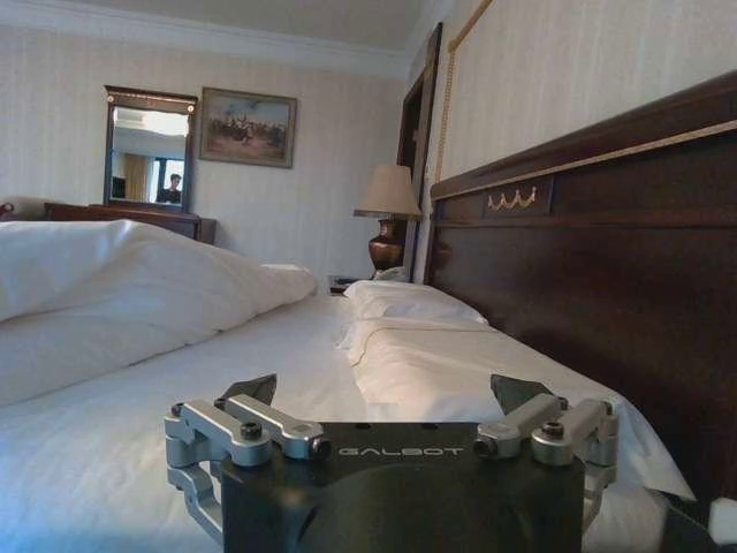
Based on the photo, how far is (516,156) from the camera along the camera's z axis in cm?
138.5

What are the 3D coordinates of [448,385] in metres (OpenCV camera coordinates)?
(0.132, 0.166, 0.702)

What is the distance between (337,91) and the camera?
3.969m

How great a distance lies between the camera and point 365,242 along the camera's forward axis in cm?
413.1

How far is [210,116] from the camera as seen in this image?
12.722ft

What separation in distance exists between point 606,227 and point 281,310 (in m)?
1.144

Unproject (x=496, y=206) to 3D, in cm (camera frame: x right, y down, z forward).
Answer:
(45.6, -24.6, 154.1)

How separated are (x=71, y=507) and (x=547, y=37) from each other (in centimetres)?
161.4

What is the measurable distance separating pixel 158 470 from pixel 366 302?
3.992 ft

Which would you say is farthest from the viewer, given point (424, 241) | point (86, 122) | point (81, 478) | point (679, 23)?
point (86, 122)

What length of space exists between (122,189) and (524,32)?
3.496 metres

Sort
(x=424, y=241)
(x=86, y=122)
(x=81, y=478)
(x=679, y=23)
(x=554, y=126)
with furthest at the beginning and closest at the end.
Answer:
(x=86, y=122), (x=424, y=241), (x=554, y=126), (x=679, y=23), (x=81, y=478)

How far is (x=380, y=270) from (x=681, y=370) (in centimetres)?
218.7

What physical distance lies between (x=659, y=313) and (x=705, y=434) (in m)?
0.206

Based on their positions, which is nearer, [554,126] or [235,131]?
[554,126]

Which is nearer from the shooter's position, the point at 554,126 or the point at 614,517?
the point at 614,517

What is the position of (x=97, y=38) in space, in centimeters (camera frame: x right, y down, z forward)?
(-222.1, -200.3, 372.7)

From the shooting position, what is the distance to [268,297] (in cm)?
150.2

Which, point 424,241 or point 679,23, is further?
point 424,241

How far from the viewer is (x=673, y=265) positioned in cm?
76.4

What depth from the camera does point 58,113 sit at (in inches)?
148.21

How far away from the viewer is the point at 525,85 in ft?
4.977

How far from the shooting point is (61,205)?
11.192 ft
